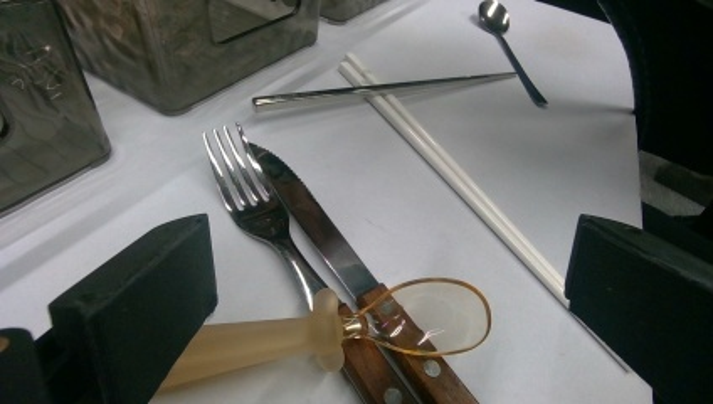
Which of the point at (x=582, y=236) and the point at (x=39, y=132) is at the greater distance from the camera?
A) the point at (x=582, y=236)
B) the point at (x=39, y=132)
B

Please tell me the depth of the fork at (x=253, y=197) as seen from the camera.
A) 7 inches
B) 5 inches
A

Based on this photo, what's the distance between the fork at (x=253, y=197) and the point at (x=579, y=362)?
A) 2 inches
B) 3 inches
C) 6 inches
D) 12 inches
C

